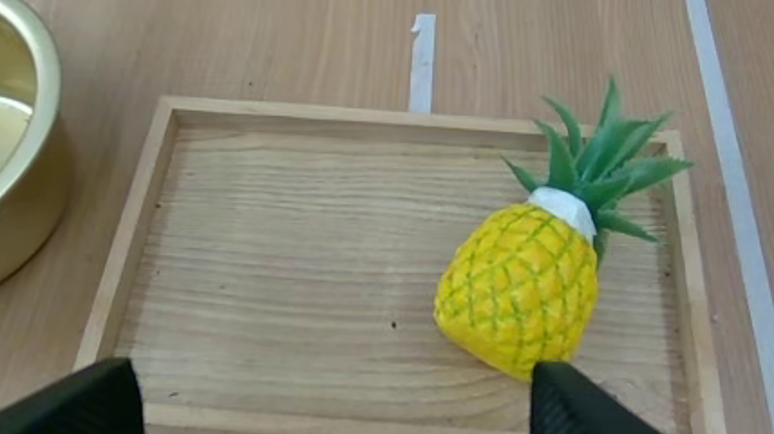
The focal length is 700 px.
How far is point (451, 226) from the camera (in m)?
0.33
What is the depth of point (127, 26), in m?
0.41
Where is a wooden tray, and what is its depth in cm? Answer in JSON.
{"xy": [292, 232], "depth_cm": 33.1}
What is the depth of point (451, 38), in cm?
40.6
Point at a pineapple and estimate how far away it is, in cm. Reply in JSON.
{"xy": [516, 293], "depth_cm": 25.6}
